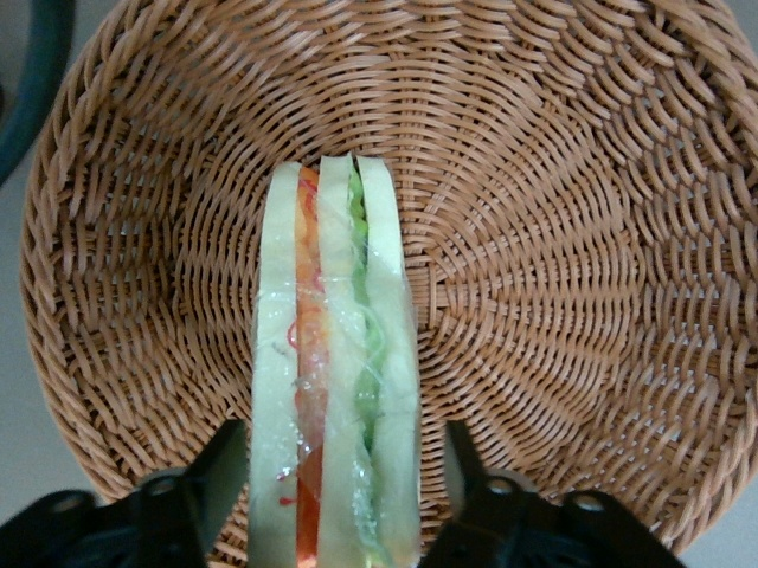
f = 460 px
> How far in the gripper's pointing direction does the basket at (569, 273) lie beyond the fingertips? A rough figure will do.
approx. 50 millimetres
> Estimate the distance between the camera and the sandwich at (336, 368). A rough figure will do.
approx. 133 millimetres
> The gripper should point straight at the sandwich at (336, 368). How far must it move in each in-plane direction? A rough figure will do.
1 millimetre left / 34 millimetres up
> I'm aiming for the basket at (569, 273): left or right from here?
right
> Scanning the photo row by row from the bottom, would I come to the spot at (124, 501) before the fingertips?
yes
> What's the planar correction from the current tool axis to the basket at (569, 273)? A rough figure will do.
96 millimetres right, 52 millimetres up
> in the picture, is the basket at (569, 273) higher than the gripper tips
yes
